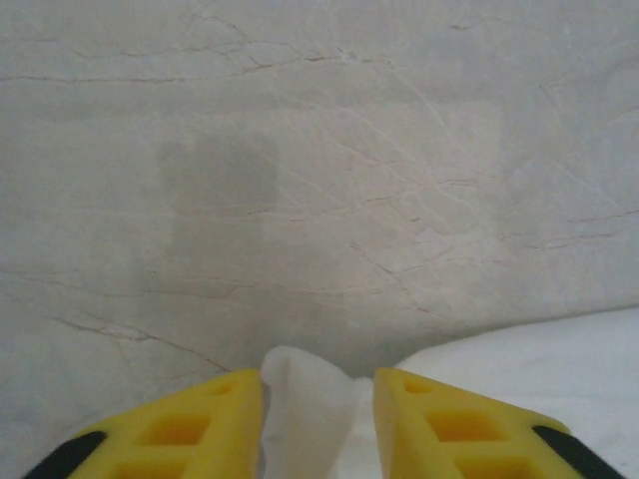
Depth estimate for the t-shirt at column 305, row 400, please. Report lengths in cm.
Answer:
Roughly 11.1 centimetres
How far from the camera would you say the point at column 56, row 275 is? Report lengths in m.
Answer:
Roughly 0.101 metres
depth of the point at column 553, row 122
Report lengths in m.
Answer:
Roughly 0.127 metres
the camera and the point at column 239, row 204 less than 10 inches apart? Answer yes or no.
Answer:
Yes
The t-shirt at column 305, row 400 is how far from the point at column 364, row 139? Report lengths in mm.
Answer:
Roughly 77 millimetres
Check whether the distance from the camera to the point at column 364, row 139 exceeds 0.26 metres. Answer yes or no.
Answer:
No
